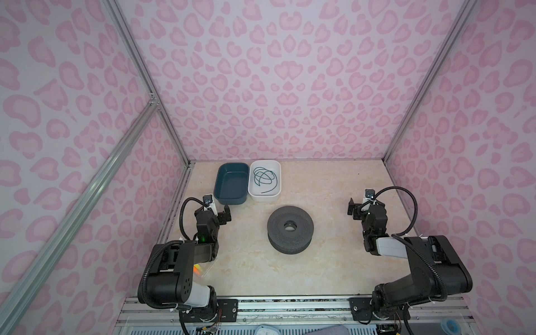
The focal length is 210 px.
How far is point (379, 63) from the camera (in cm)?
86.8
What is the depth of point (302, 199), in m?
1.06
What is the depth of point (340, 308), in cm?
76.5
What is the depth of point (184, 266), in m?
0.46
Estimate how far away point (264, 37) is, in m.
0.80
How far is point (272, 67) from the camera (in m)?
0.88
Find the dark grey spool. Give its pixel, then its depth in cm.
(290, 228), 94.8 cm
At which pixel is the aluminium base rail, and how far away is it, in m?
(128, 311), 0.769 m
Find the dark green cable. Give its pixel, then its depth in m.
(261, 175), 1.150 m
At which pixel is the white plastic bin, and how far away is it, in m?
(264, 178), 1.095 m
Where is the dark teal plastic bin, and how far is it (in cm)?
(232, 181), 114.1 cm
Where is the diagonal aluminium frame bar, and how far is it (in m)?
(67, 228), 0.532 m
